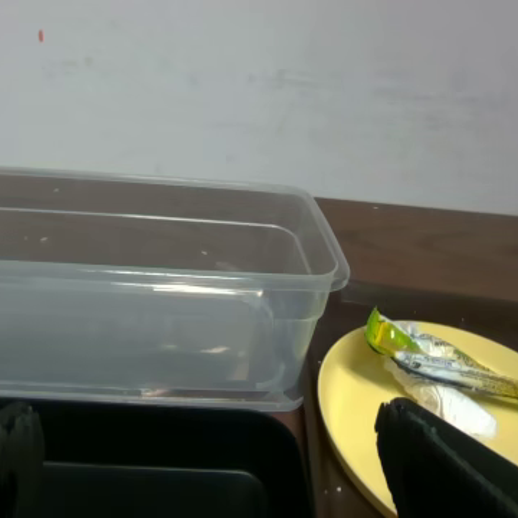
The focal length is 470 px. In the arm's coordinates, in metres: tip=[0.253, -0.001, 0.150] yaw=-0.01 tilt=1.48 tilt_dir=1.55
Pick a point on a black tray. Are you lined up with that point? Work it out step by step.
Black tray: at (147, 475)
Where the gripper would land if lowered straight down: below the picture
Error right in the picture: about -0.015 m
Error up in the picture: about 0.094 m
Picture right, in the arm's axes = (cos(yaw), sin(yaw)) = (cos(-0.01), sin(-0.01)) = (1.000, -0.010)
Picture up, in the arm's axes = (-sin(yaw), cos(yaw)) = (0.010, 1.000)
Move = error right * picture right + error up * picture up = -0.015 * (1.000, -0.010) + 0.094 * (0.010, 1.000) = (-0.014, 0.094) m
New position = tip + move = (0.253, -0.001) + (-0.014, 0.094) = (0.239, 0.093) m
Length of the move = sqrt((-0.014)^2 + 0.094^2) = 0.095 m
Lined up (within 0.02 m)? 0.095 >= 0.02, so no
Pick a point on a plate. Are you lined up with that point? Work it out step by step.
Plate: at (361, 419)
Where the gripper would land if lowered straight down: below the picture
Error right in the picture: about 0.118 m
Error up in the picture: about 0.141 m
Picture right, in the arm's axes = (cos(yaw), sin(yaw)) = (cos(-0.01), sin(-0.01)) = (1.000, -0.010)
Picture up, in the arm's axes = (-sin(yaw), cos(yaw)) = (0.010, 1.000)
Move = error right * picture right + error up * picture up = 0.118 * (1.000, -0.010) + 0.141 * (0.010, 1.000) = (0.119, 0.140) m
New position = tip + move = (0.253, -0.001) + (0.119, 0.140) = (0.372, 0.139) m
Length of the move = sqrt(0.119^2 + 0.140^2) = 0.184 m
Lined up (within 0.02 m)? 0.184 >= 0.02, so no
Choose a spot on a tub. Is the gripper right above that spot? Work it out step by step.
Tub: at (61, 289)
Where the gripper would land if lowered straight down: below the picture
Error right in the picture: about -0.072 m
Error up in the picture: about 0.148 m
Picture right, in the arm's axes = (cos(yaw), sin(yaw)) = (cos(-0.01), sin(-0.01)) = (1.000, -0.010)
Picture up, in the arm's axes = (-sin(yaw), cos(yaw)) = (0.010, 1.000)
Move = error right * picture right + error up * picture up = -0.072 * (1.000, -0.010) + 0.148 * (0.010, 1.000) = (-0.071, 0.149) m
New position = tip + move = (0.253, -0.001) + (-0.071, 0.149) = (0.182, 0.148) m
Length of the move = sqrt((-0.071)^2 + 0.149^2) = 0.165 m
Lined up (within 0.02 m)? 0.165 >= 0.02, so no
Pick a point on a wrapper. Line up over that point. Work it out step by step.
Wrapper: at (455, 366)
Where the gripper would land if lowered straight down: below the picture
Error right in the picture: about 0.173 m
Error up in the picture: about 0.158 m
Picture right, in the arm's axes = (cos(yaw), sin(yaw)) = (cos(-0.01), sin(-0.01)) = (1.000, -0.010)
Picture up, in the arm's axes = (-sin(yaw), cos(yaw)) = (0.010, 1.000)
Move = error right * picture right + error up * picture up = 0.173 * (1.000, -0.010) + 0.158 * (0.010, 1.000) = (0.175, 0.156) m
New position = tip + move = (0.253, -0.001) + (0.175, 0.156) = (0.428, 0.155) m
Length of the move = sqrt(0.175^2 + 0.156^2) = 0.234 m
Lined up before moving (within 0.02 m)? 0.234 >= 0.02, so no
